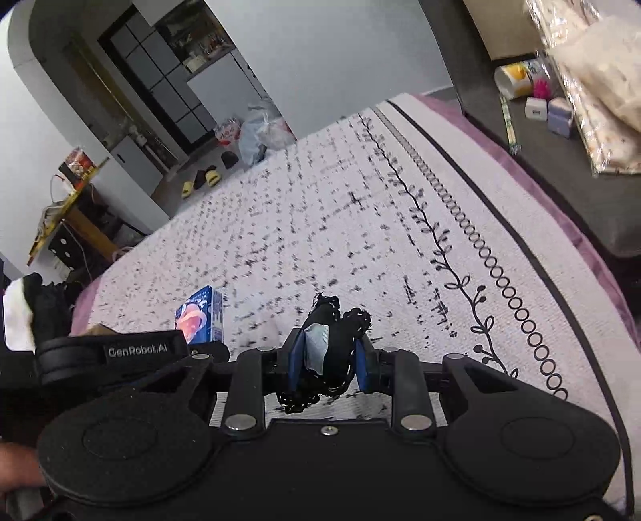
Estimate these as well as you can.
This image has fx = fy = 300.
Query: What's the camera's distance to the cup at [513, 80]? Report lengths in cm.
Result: Approx. 36.9 cm
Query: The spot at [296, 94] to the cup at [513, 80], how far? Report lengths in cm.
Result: Approx. 117.1 cm
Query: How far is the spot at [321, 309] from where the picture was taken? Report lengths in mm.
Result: Approx. 143 mm
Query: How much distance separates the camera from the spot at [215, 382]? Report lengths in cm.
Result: Approx. 8.5 cm
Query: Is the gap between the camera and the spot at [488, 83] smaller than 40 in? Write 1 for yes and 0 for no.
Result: 1
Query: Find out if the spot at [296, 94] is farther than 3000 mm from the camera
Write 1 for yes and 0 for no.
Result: 0
